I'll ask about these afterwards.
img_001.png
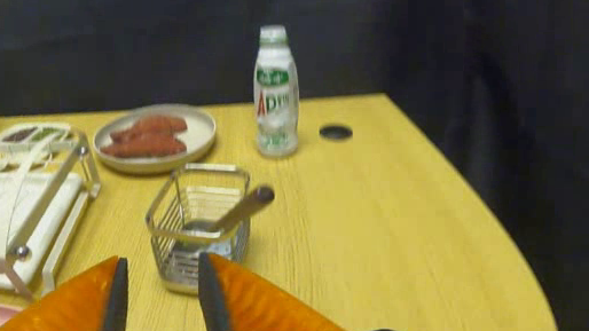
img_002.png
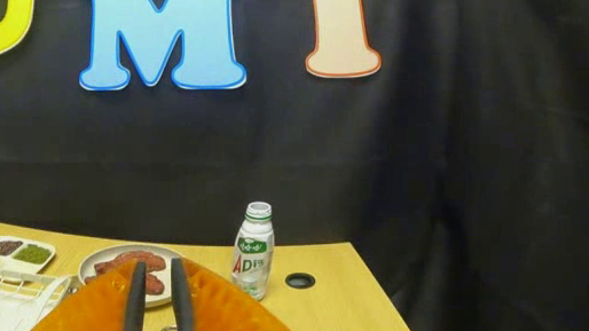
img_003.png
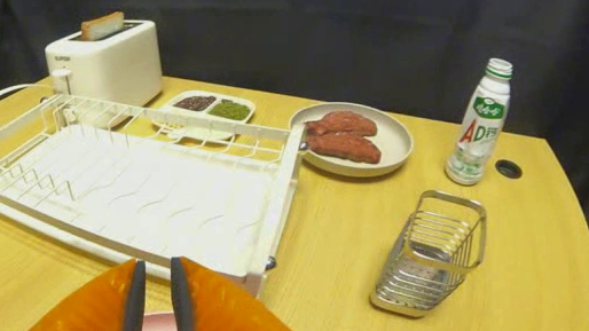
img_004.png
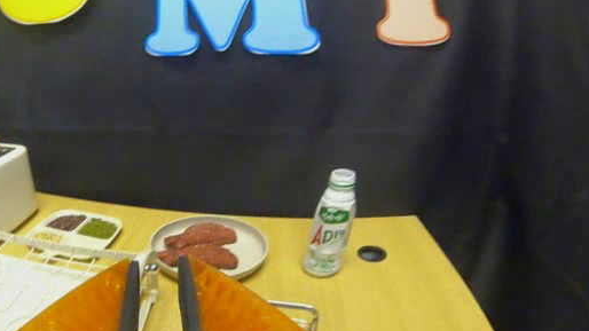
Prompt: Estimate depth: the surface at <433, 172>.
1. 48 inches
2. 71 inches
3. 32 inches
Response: 3

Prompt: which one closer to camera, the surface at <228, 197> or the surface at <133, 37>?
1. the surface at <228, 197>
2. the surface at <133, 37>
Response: 2

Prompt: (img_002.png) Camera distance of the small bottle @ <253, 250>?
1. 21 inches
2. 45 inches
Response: 1

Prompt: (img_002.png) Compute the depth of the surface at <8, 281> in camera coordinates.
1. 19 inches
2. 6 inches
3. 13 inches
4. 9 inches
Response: 1

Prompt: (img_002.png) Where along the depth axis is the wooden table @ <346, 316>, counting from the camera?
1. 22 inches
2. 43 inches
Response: 1

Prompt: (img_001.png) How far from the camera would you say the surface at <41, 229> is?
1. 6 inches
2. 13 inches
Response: 2

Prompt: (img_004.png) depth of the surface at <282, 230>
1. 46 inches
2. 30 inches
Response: 2

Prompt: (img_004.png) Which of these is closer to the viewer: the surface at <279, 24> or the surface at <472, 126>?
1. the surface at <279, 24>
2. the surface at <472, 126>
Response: 1

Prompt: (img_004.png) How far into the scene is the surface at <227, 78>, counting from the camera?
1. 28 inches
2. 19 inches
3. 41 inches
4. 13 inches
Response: 1

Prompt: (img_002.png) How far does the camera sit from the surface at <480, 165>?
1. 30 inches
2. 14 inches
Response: 1

